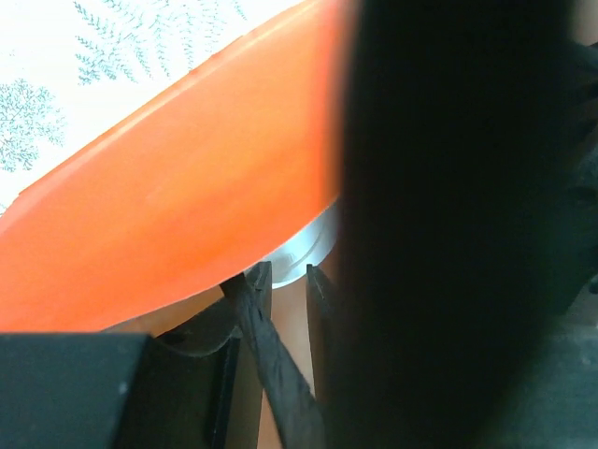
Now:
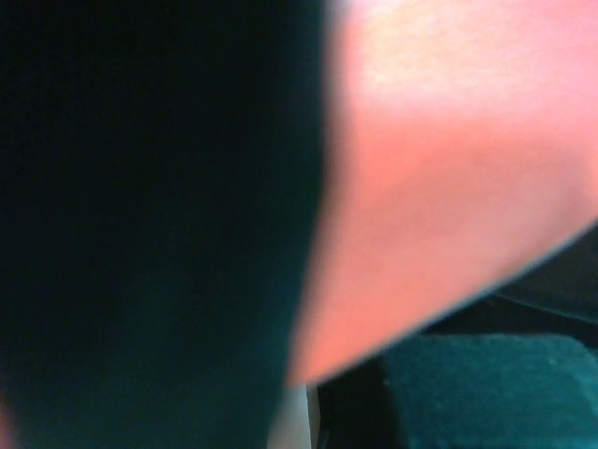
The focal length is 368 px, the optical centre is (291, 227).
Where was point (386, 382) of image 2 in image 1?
on the gripper
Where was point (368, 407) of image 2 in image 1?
on the gripper
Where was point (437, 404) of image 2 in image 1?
on the gripper
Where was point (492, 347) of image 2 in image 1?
on the gripper
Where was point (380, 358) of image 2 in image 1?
on the gripper
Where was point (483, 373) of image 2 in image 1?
on the gripper
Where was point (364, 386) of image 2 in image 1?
on the gripper
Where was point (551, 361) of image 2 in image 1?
on the gripper
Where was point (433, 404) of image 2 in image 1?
on the gripper
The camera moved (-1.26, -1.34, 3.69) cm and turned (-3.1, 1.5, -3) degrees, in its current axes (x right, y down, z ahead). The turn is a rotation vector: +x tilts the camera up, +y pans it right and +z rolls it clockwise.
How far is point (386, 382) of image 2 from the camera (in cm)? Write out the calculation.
Same point in image 1: it moves with the camera, so can't triangulate
Estimated depth ≈ 3.3 cm
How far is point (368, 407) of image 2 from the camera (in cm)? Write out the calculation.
Same point in image 1: it moves with the camera, so can't triangulate
Estimated depth ≈ 4.1 cm
